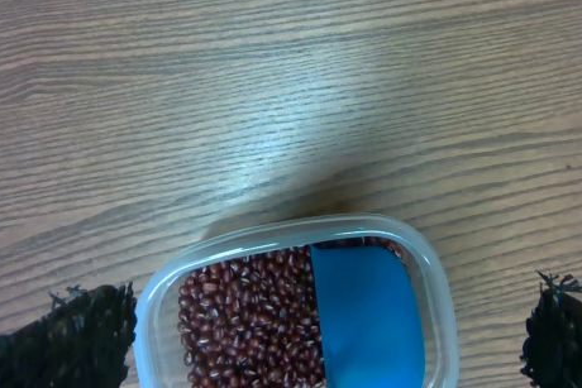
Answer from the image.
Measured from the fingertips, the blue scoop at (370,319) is 10.7 cm away.
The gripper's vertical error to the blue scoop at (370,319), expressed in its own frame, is 7.8 cm down.
